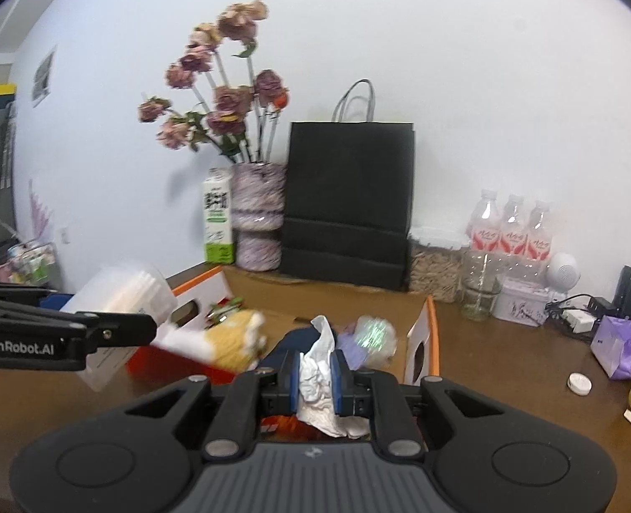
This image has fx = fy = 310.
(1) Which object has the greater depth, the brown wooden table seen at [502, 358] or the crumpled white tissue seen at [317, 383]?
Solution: the brown wooden table
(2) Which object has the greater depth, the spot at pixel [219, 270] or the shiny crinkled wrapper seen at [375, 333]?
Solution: the spot at pixel [219, 270]
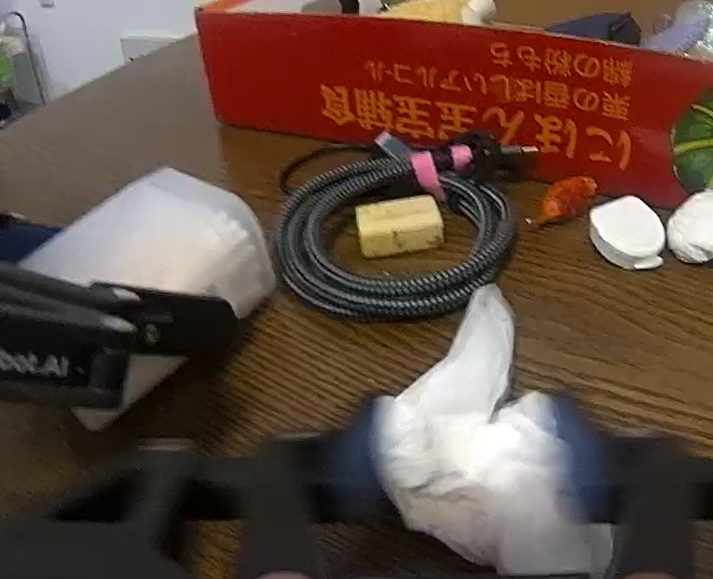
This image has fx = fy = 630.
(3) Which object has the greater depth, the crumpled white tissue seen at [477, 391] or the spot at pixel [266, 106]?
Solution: the spot at pixel [266, 106]
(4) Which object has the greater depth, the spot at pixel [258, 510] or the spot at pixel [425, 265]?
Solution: the spot at pixel [425, 265]
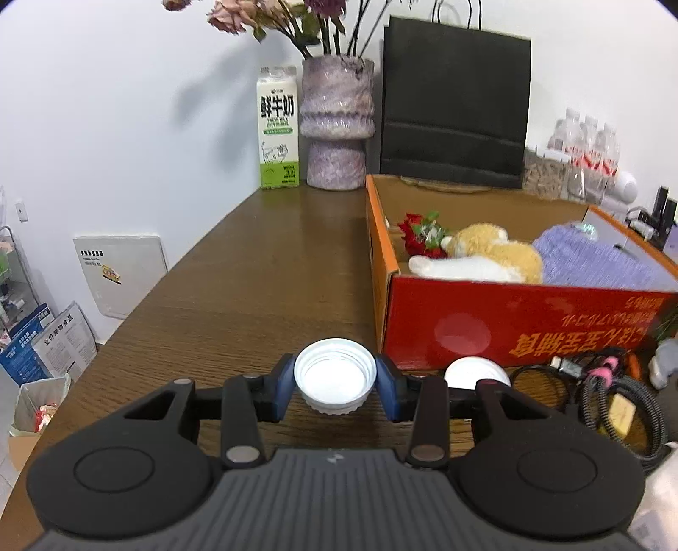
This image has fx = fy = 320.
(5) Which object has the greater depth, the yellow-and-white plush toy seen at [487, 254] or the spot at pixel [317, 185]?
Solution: the spot at pixel [317, 185]
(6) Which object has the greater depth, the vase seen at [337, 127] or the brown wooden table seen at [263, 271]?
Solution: the vase
